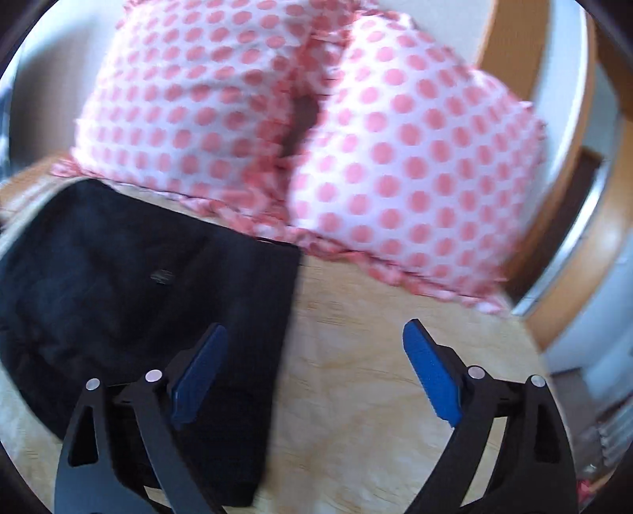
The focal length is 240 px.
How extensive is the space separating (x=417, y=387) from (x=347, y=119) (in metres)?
0.312

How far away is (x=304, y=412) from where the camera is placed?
0.146 m

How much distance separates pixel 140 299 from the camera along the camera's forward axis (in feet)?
0.457

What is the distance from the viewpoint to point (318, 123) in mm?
328

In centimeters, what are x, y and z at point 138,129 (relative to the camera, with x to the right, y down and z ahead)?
(-26.5, -19.0, 25.5)

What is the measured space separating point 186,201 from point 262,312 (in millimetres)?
225

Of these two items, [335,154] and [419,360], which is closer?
[419,360]

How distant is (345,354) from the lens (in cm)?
20.0

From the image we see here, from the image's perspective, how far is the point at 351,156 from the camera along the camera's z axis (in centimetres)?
28.0

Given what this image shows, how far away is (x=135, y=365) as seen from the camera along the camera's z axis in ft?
0.343

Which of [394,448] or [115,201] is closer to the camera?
[394,448]

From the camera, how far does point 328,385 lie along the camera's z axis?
0.171 metres

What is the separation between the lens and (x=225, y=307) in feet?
0.522

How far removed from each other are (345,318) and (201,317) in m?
0.140

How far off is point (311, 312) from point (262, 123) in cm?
25.8

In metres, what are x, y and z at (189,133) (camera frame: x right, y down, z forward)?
(-0.173, -0.170, 0.269)

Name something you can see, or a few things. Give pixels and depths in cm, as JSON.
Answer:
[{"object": "pants", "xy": [139, 297], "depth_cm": 14.0}]

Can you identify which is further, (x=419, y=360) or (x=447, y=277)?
(x=447, y=277)
